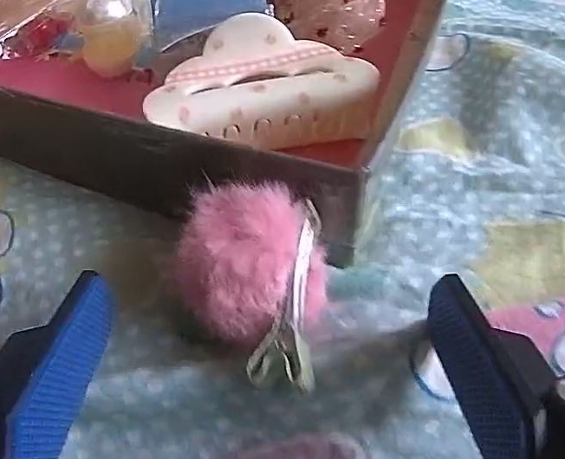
If you stretched a string from the surface at (482,358) straight to the surface at (143,126), how long would it be?
1: 6.2 cm
2: 9.7 cm
2: 9.7 cm
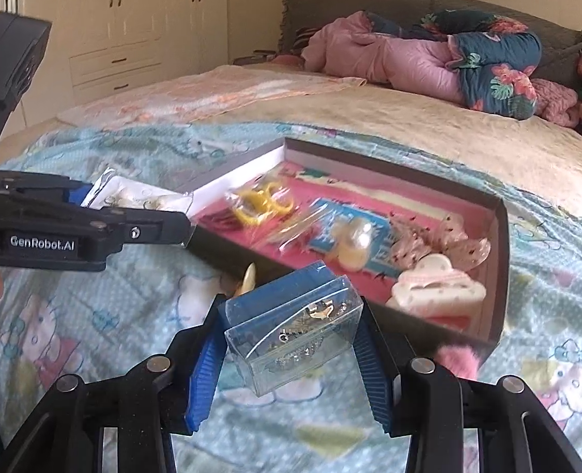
If you stretched a string from the surface at (195,420) straight to the surface at (184,222), how long would it be?
1: 19.0 cm
2: 11.7 cm
2: 11.7 cm
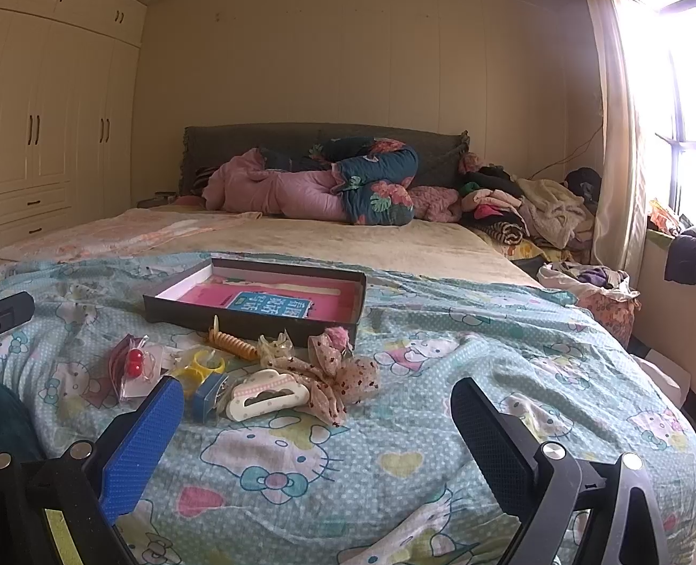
If you stretched a string from the surface at (468,142) straight to the surface at (369,257), how long would it be?
1: 107.7 cm
2: 172.6 cm
2: 172.6 cm
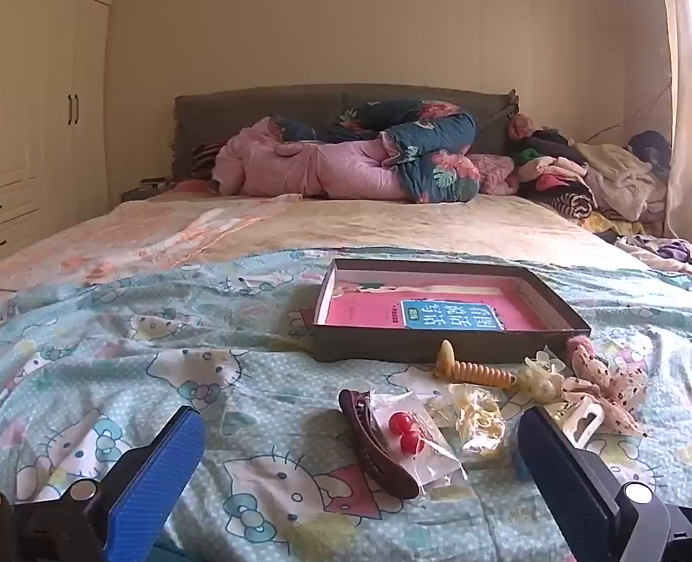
If you stretched a string from the surface at (486,460) straight to the surface at (409,171), how long would it be?
1: 526.6 cm
2: 129.7 cm
3: 261.3 cm
4: 64.4 cm
2: 129.7 cm
